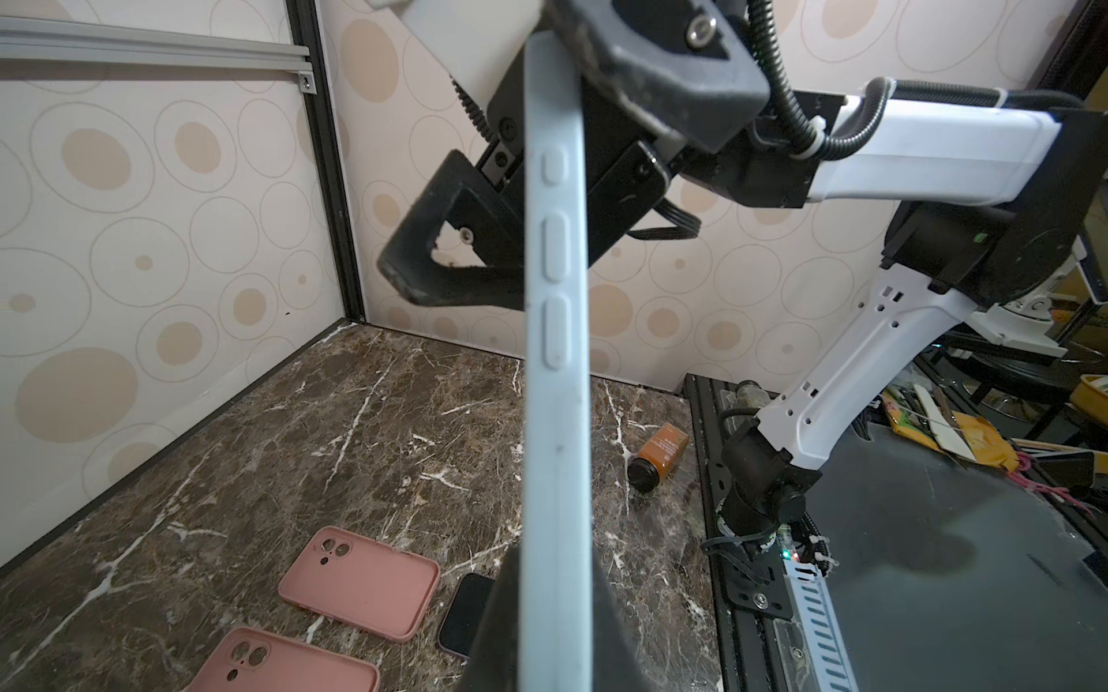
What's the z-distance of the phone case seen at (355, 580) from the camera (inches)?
16.0

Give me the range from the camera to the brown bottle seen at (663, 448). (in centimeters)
54.5

